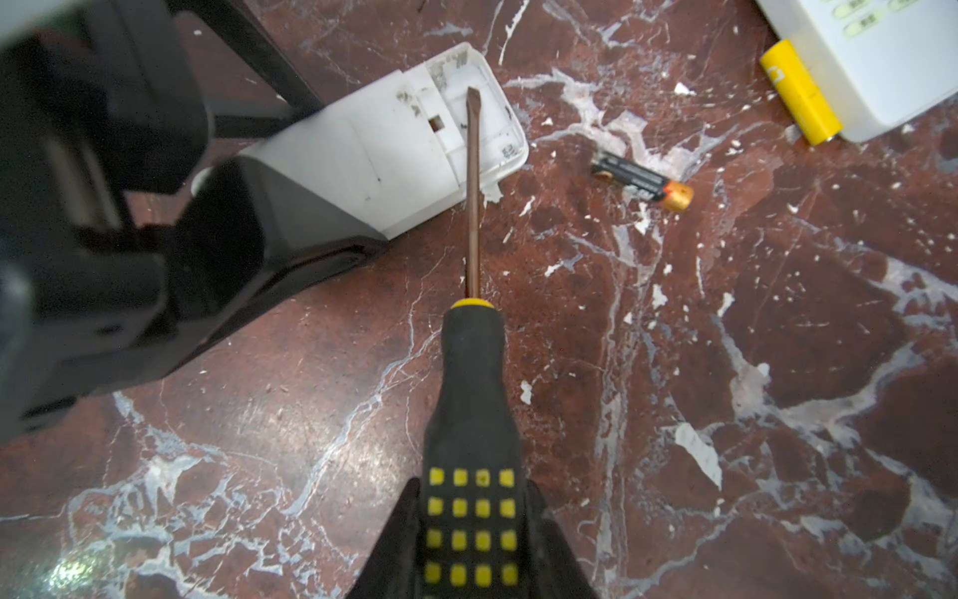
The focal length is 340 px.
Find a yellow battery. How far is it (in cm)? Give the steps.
Position in the image: (793, 82)
Edge pixels: (772, 47), (828, 138)
Apparent size = sqrt((828 - 772)^2 + (138 - 47)^2) = 107 px
Real size: about 4.3 cm
Distance from the camera = focal length * real size / apparent size = 340 * 4.3 / 107 = 13.7 cm
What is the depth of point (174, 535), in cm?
13.8
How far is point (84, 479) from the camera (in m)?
0.141
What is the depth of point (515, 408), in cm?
14.1
